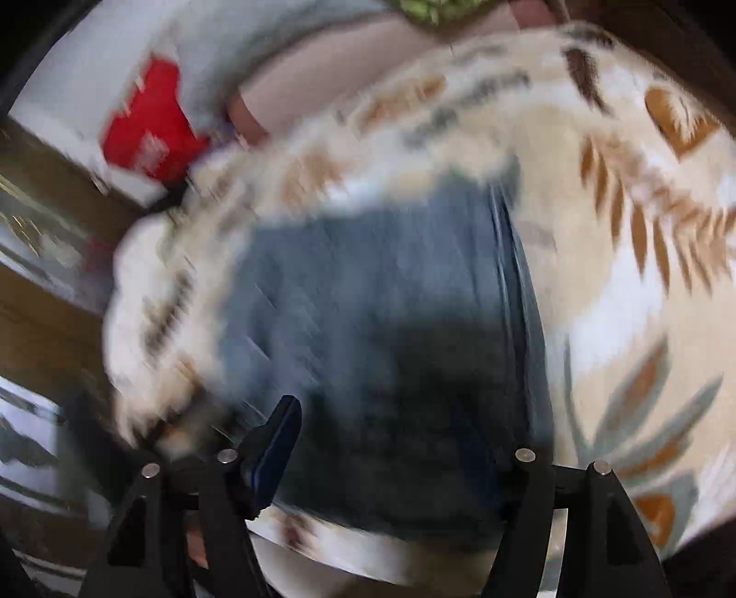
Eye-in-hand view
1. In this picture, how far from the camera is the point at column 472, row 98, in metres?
0.224
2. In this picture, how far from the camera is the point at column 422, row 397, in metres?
0.144
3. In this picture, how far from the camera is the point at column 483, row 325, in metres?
0.143
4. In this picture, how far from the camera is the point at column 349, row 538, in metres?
0.148
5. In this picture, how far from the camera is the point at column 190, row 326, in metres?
0.351
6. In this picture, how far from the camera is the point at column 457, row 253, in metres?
0.168
